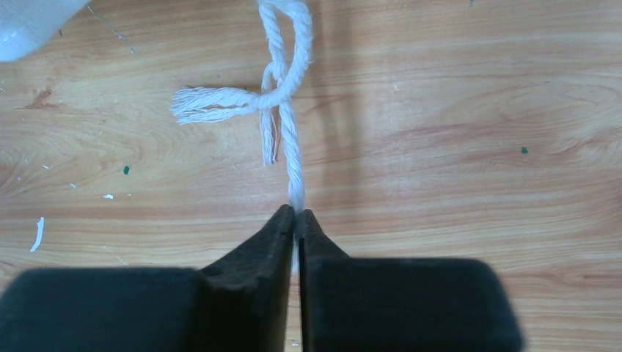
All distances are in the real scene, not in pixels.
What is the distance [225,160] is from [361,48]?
100mm

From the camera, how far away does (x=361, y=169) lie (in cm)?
18.1

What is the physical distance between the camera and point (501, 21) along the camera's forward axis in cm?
15.1

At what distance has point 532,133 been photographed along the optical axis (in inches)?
6.44

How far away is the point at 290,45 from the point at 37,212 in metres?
0.213

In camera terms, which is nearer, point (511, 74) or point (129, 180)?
point (511, 74)

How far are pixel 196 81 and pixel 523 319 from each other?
24.6 centimetres

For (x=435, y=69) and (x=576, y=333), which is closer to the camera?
(x=435, y=69)

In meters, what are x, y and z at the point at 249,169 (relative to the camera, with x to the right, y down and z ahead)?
(-0.035, -0.003, 0.190)

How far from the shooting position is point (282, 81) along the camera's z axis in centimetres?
17.0

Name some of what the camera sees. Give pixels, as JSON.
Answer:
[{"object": "white twisted cord", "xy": [283, 95]}]

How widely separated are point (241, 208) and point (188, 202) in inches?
1.39

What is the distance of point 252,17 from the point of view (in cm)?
16.5

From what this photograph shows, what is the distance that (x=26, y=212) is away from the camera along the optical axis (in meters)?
0.222

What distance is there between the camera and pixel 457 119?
167 millimetres

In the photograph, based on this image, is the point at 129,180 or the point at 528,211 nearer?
the point at 528,211

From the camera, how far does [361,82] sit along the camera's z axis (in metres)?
0.168

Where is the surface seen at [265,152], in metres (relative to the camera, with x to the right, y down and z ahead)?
(-0.025, -0.012, 0.185)
